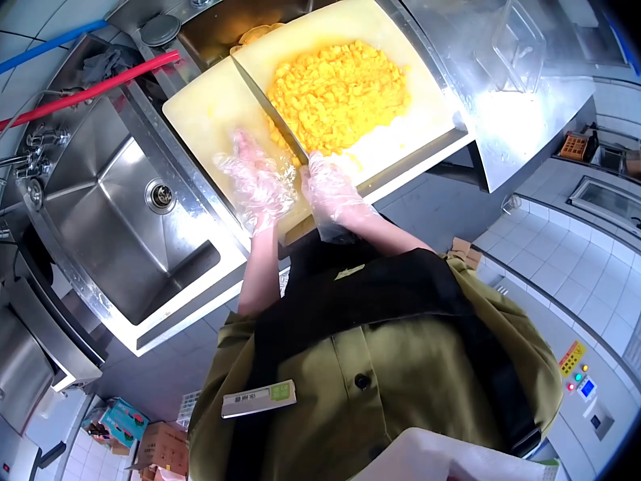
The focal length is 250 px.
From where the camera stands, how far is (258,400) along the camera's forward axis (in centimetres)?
17.6

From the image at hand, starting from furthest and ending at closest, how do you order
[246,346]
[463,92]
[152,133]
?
[463,92] > [152,133] > [246,346]

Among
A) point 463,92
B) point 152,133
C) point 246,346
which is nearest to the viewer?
point 246,346

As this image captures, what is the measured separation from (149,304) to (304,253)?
50.0 centimetres

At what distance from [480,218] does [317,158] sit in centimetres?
165.4

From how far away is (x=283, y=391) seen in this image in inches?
7.10

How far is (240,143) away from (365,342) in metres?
0.30

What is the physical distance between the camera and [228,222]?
0.41 m

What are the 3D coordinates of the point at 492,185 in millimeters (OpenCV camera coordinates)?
(422, -132, 486)

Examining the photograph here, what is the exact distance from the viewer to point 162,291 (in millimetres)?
651

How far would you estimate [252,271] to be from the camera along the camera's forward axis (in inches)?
14.01

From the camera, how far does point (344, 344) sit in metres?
0.20

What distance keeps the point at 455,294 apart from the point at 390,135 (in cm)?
30.6

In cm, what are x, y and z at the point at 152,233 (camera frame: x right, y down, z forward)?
(-53.0, -2.3, 65.7)

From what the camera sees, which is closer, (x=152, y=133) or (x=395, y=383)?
(x=395, y=383)

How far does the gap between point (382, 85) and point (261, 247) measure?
343 millimetres

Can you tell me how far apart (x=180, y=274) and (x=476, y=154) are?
919 mm

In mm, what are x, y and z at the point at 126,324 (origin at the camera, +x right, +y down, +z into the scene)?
(-488, 217, 457)

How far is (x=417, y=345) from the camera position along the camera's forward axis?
0.19 metres

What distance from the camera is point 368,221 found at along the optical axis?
1.099 ft

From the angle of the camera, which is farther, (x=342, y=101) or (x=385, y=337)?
(x=342, y=101)

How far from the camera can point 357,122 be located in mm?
384

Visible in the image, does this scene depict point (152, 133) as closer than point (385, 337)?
No
